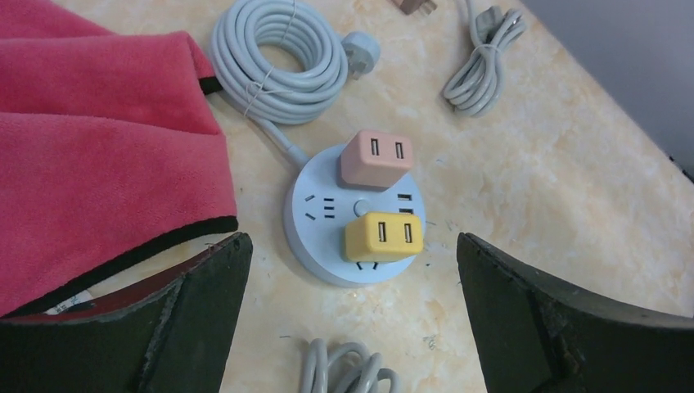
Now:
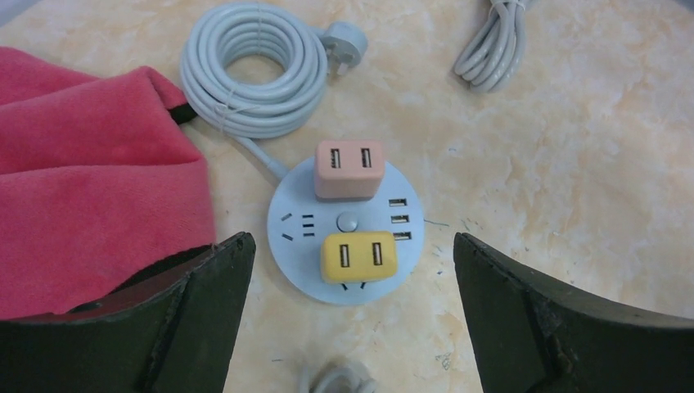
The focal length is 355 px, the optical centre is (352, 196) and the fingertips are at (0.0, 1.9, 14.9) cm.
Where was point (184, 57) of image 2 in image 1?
[220, 32]
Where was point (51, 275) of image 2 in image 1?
[43, 233]
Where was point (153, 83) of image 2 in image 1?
[191, 49]
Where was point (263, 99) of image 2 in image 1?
[293, 86]
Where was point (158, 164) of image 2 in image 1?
[183, 131]
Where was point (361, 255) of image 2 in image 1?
[395, 232]
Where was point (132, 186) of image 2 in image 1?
[163, 147]
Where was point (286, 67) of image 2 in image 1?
[311, 62]
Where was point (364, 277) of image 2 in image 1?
[396, 252]
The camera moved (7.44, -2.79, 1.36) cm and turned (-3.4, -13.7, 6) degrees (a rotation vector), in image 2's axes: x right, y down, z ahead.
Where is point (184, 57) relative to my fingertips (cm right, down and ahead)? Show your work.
In image 1: (220, 32)
Lens distortion: small
With the camera's turn undone = (220, 32) rotated by (3.4, 13.7, -6) degrees = (291, 27)
Disparity in x = 291 - 184 = 107 px
Pixels from centre = 291 - 352 = -61 px
Depth = (focal length * move right - pixels from centre * move ahead) / disparity = (355 * 7.44 - (-61) * 1.36) / 107 = (2641.2 - (-82.96)) / 107 = 2724.16 / 107 = 25.5 cm
Right of the camera ~ -12.2 cm
Down from the camera ~ -10.0 cm
Offset = (right, down, depth) - fingertips = (-12.2, -10.0, 25.5) - (0.0, 1.9, 14.9) = (-12.2, -11.9, 10.6) cm
Between the fingers? no
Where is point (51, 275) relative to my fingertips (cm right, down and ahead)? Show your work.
In image 1: (43, 233)
Lens distortion: small
With the camera's turn undone = (43, 233) rotated by (3.4, 13.7, -6) degrees = (173, 231)
Disparity in x = 173 - 51 = 122 px
Pixels from centre = 173 - 352 = -179 px
Depth = (focal length * move right - pixels from centre * move ahead) / disparity = (355 * 7.44 - (-179) * 1.36) / 122 = (2641.2 - (-243.44)) / 122 = 2884.64 / 122 = 23.6 cm
Right of the camera ~ -20.3 cm
Down from the camera ~ 5.3 cm
Offset = (right, down, depth) - fingertips = (-20.3, 5.3, 23.6) - (0.0, 1.9, 14.9) = (-20.3, 3.4, 8.7) cm
Between the fingers? no
